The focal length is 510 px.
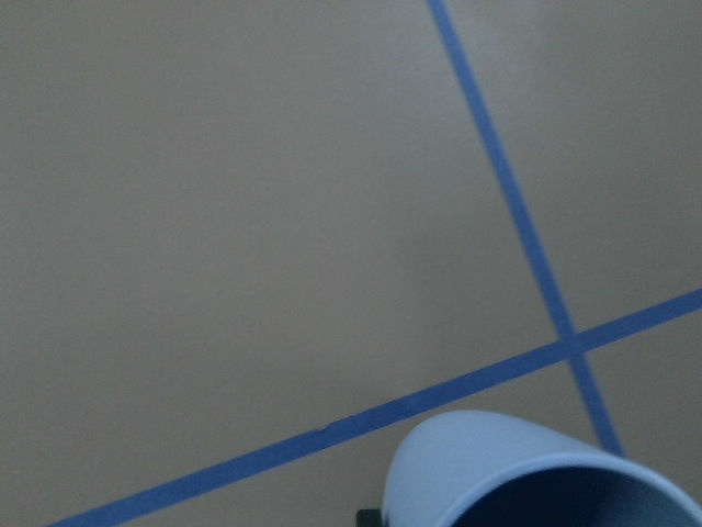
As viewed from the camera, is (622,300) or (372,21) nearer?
(622,300)

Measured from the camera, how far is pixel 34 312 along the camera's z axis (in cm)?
24.6

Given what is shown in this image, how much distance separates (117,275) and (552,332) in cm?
22.2

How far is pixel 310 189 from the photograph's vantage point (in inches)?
10.70

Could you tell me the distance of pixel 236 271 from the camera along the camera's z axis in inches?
10.16

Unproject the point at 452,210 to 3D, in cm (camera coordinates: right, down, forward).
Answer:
(5.4, -3.0, 27.5)

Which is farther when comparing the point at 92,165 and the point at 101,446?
the point at 92,165

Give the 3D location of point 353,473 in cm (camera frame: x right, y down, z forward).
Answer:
(0.1, 9.7, 24.0)

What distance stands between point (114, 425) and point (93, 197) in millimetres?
114

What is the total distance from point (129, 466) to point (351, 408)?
4.12 inches

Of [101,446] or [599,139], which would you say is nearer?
[101,446]

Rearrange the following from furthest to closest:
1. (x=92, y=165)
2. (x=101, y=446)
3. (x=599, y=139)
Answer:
(x=599, y=139), (x=92, y=165), (x=101, y=446)

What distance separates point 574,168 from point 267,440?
0.22m

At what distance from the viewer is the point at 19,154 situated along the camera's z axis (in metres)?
0.26

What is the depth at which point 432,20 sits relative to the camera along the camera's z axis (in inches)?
11.93

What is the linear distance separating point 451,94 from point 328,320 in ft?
0.48

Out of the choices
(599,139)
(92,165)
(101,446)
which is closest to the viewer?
(101,446)

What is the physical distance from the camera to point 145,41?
0.28m

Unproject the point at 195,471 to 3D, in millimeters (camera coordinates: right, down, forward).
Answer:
(-72, 94, 235)

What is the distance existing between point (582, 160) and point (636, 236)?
2.01 inches

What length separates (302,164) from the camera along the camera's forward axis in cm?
27.5

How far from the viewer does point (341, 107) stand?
0.28 m

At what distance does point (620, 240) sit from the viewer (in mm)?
279
